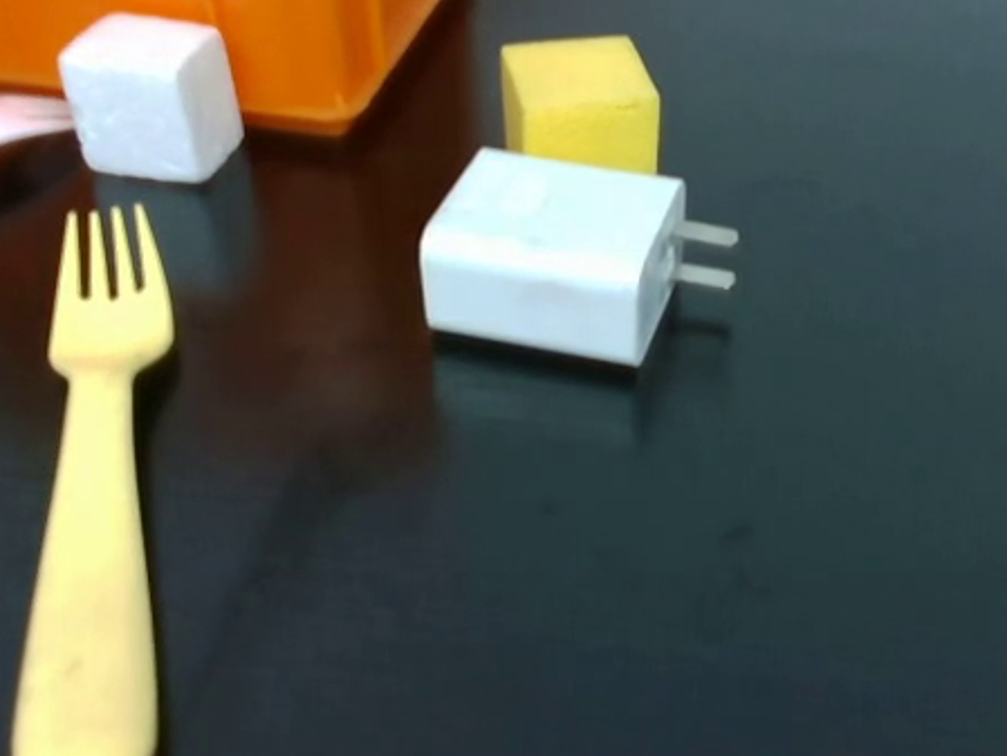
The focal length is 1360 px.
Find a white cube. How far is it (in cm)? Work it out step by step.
Pixel: (149, 81)
Edges: (131, 14), (171, 180)
Size in the image = sqrt((171 - 131)**2 + (180 - 14)**2) = 171 px
Real size ~ 4.6 cm
Depth = focal length * real size / size in the image = 1360 * 4.6 / 171 = 36.6 cm
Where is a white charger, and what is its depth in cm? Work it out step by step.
Pixel: (546, 254)
Edges: (425, 234), (732, 285)
Size in the image = sqrt((732 - 425)**2 + (285 - 234)**2) = 311 px
Real size ~ 7.9 cm
Depth = focal length * real size / size in the image = 1360 * 7.9 / 311 = 34.5 cm
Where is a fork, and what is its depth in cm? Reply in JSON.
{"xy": [84, 736], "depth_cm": 23.3}
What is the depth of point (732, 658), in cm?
26.5
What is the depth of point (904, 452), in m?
0.312
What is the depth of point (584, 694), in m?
0.256
